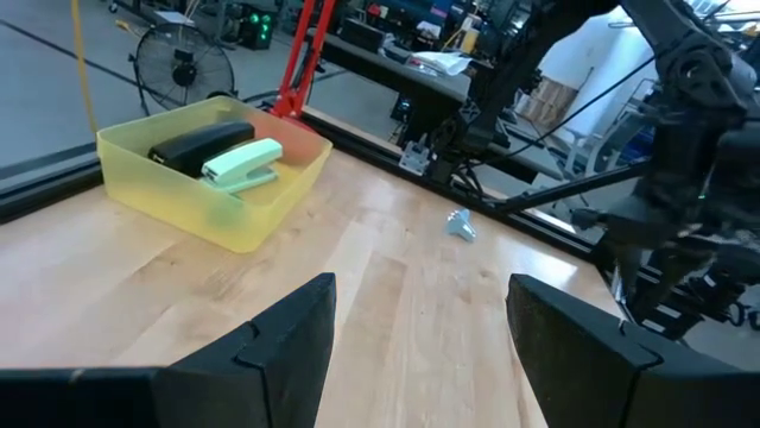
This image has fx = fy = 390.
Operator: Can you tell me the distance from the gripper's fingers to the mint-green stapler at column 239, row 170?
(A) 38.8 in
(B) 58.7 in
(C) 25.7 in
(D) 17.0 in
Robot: D
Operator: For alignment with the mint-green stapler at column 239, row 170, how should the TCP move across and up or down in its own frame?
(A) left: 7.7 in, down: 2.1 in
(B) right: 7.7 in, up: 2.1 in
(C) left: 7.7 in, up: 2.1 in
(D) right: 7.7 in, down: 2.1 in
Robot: A
